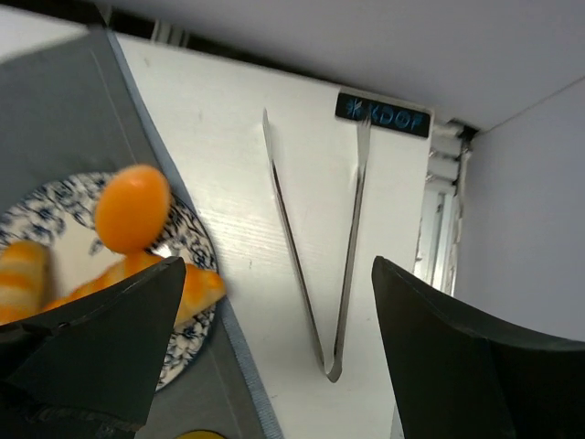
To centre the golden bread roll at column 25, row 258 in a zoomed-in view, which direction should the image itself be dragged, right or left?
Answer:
right
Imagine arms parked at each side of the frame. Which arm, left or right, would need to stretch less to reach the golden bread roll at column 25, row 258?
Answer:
left
